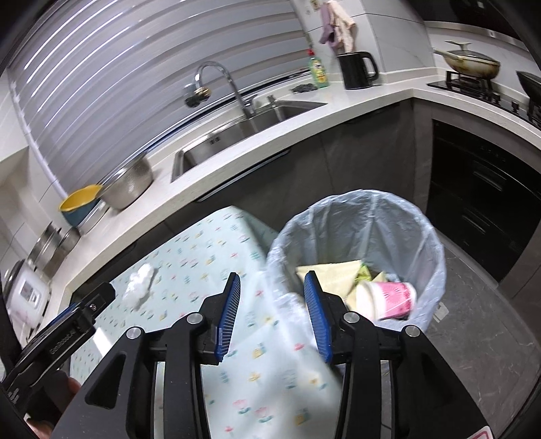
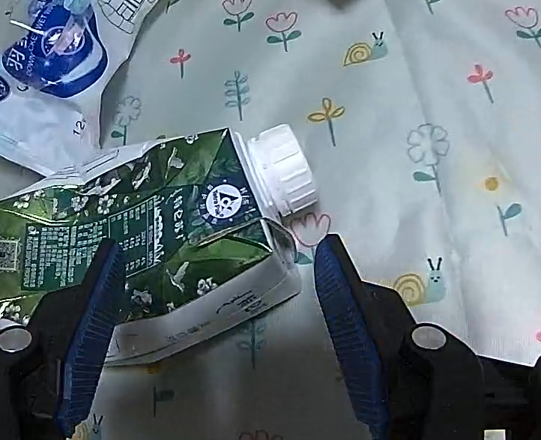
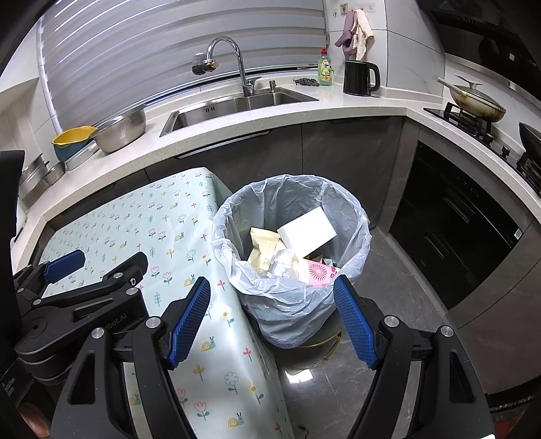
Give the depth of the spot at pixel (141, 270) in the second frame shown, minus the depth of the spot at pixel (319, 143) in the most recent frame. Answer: -53.9 centimetres
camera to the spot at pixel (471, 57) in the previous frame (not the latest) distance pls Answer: 16.4 centimetres
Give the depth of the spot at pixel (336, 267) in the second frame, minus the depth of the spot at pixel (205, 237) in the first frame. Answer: -31.1 centimetres
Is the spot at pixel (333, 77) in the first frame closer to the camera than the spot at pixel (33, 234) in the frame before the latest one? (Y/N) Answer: N
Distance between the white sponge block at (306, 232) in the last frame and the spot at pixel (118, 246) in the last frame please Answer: 37.9 centimetres
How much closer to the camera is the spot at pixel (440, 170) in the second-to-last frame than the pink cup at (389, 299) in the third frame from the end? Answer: 9.8 centimetres
